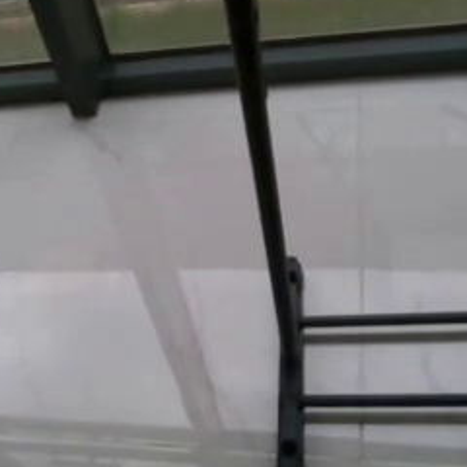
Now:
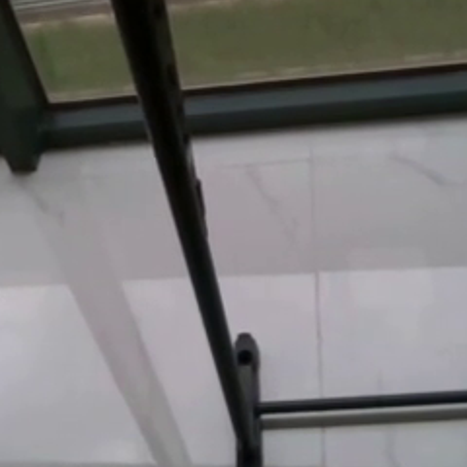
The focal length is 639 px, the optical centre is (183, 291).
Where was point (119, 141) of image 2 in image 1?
[178, 90]
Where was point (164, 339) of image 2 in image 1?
[214, 264]
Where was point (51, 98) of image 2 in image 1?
[112, 49]
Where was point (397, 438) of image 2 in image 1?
[433, 354]
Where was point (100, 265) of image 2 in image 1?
[155, 199]
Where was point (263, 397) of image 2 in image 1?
[306, 313]
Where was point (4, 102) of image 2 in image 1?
[71, 52]
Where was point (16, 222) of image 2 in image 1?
[77, 161]
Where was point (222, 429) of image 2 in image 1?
[267, 340]
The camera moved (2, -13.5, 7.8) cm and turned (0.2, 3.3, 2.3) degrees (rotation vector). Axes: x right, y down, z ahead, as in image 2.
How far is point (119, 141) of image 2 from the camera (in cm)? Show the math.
In image 1: (178, 90)
Lens distortion: small
Without the rotation = (178, 90) rotated by (-0.2, -3.3, -2.3) degrees = (133, 93)
Parallax in y = 93 - 141 = -48 px
Pixels from centre = 93 - 291 = -198 px
Depth = (focal length · move down - pixels from centre · move ahead) / parallax = (639 · (-13.5) - (-198) · 7.8) / (-48) = (-8626.5 - (-1544.4)) / (-48) = -7082.1 / (-48) = 147.5 cm
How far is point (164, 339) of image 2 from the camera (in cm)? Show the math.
In image 1: (214, 264)
Lens distortion: small
Without the rotation = (214, 264) rotated by (-0.2, -3.3, -2.3) degrees = (176, 266)
Parallax in y = 266 - 339 = -73 px
Pixels from centre = 266 - 291 = -25 px
Depth = (focal length · move down - pixels from centre · move ahead) / parallax = (639 · (-13.5) - (-25) · 7.8) / (-73) = (-8626.5 - (-195)) / (-73) = -8431.5 / (-73) = 115.5 cm
